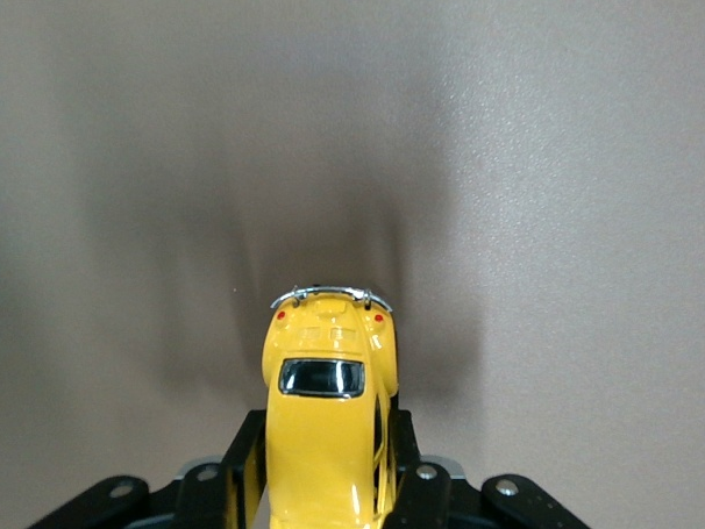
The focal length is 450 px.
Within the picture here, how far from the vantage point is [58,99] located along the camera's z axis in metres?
0.153

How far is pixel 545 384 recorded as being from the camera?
160 millimetres

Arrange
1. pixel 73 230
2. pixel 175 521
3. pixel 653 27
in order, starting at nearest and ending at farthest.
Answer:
pixel 175 521, pixel 653 27, pixel 73 230

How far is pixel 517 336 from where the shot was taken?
15.7cm

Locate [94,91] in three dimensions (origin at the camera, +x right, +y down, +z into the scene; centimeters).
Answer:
(-8.7, -5.8, 15.1)

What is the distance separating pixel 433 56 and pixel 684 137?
0.271 ft

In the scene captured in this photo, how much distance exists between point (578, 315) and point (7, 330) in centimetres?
21.2

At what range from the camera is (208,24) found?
0.472 ft

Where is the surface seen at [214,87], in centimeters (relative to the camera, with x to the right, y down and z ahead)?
(-4.5, -5.8, 14.8)

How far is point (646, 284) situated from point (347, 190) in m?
0.105

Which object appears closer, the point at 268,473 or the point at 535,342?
the point at 268,473

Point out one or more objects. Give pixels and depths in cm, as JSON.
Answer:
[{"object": "yellow beetle car", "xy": [323, 365], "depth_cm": 13.6}]

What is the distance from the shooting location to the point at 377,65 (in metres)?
0.142

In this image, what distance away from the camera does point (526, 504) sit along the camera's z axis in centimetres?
10.1

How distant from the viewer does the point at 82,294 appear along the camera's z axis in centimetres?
16.8

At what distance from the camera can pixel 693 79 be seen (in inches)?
5.33

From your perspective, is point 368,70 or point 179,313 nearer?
point 368,70

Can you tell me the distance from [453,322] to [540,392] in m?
0.041
